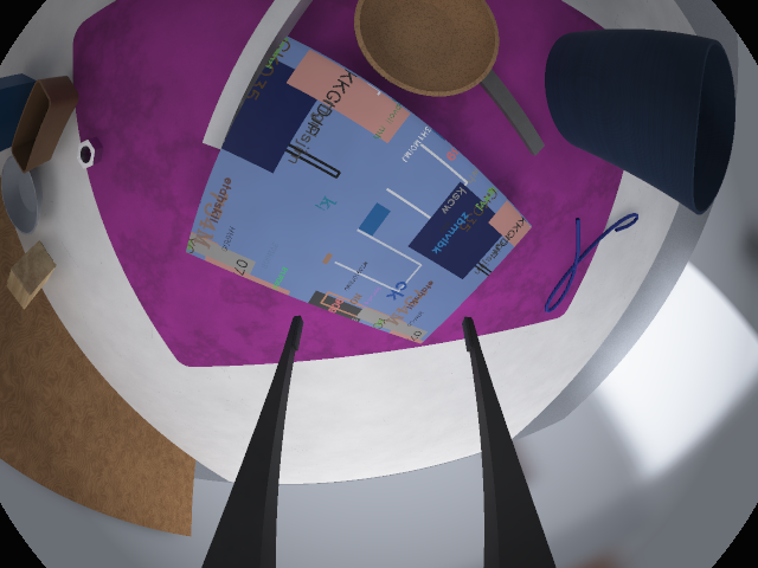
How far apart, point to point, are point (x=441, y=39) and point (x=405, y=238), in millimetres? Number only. 129
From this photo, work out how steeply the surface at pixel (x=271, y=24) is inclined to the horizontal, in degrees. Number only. 0
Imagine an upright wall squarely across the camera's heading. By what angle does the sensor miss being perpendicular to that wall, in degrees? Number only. 39
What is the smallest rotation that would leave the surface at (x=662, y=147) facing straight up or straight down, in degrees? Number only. 89
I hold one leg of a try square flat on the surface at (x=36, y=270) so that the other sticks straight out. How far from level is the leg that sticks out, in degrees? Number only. 0
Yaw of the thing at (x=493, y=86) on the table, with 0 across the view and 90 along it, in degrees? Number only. 41
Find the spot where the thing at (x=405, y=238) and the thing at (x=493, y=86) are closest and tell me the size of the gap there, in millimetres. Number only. 45
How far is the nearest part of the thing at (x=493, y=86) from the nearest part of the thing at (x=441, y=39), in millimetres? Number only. 11
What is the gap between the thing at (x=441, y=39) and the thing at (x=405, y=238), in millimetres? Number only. 7
